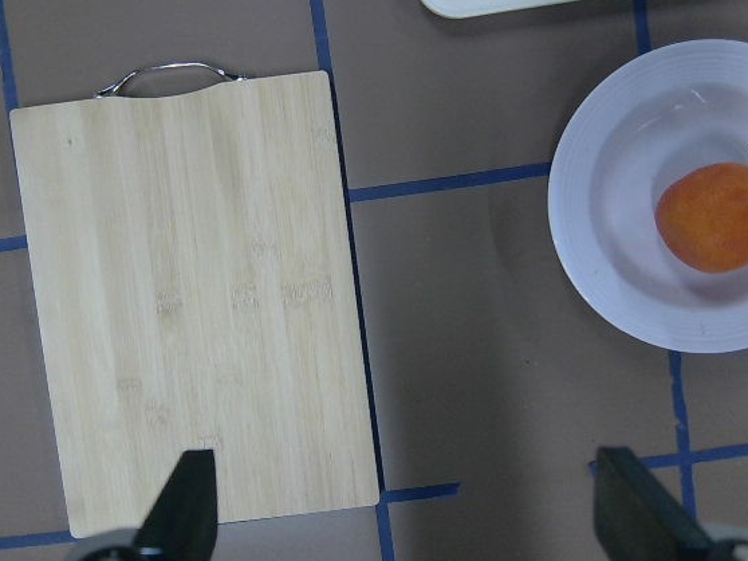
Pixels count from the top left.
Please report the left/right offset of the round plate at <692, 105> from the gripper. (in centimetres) The left-right offset of the round plate at <692, 105> with respect to the end effector is 23.4 cm right.
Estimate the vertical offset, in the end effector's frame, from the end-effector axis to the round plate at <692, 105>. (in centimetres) The up/down offset of the round plate at <692, 105> from the tool axis, in the gripper's frame, is 12.3 cm up.
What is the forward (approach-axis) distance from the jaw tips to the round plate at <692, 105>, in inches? The approach depth from the fingertips to the round plate at <692, 105> is about 12.3 in.
